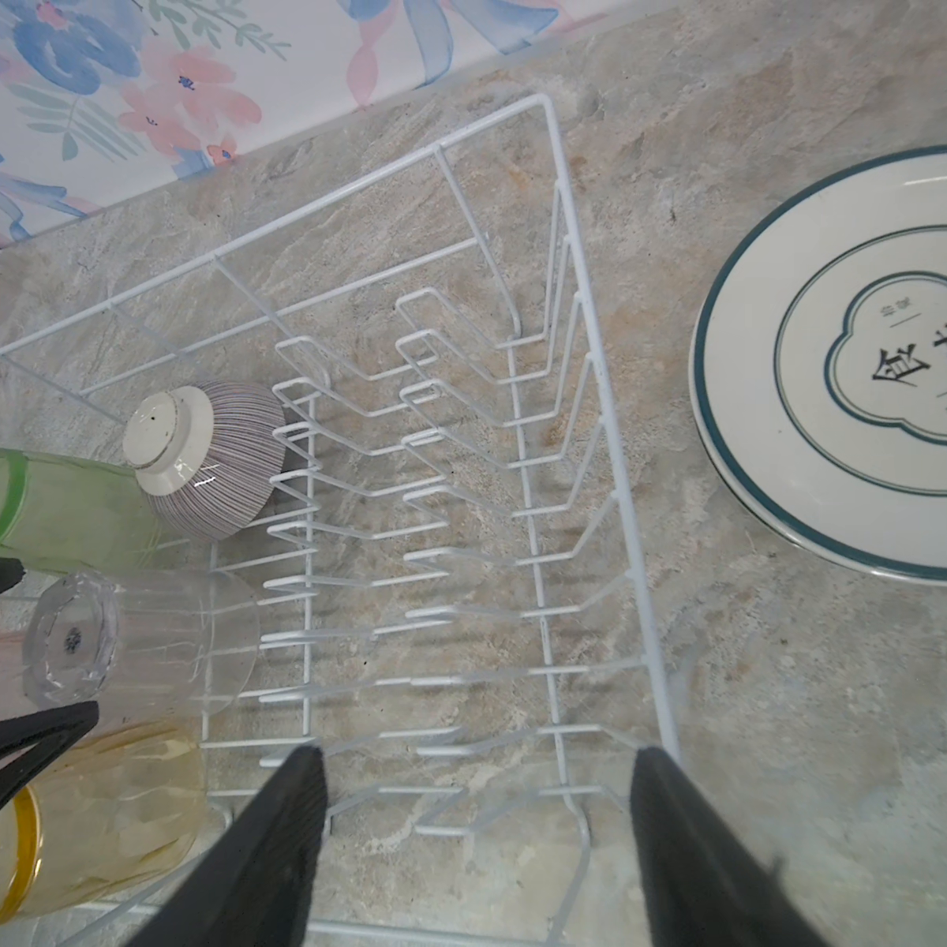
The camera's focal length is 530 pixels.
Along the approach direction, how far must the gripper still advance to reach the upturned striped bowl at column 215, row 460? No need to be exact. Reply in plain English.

In the pointing direction, the distance still to close between the jaws and the upturned striped bowl is 24 cm.

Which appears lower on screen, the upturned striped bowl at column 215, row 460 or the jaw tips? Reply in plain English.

In the photo, the jaw tips appear lower than the upturned striped bowl at column 215, row 460.

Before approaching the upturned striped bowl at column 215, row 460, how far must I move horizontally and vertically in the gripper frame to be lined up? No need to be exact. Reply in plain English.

In the gripper frame, pointing the fingers straight at the upturned striped bowl at column 215, row 460 calls for a shift of 16 cm left and 5 cm down.

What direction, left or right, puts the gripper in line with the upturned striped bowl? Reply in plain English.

To bring the tool in line with the upturned striped bowl, nudge it left.

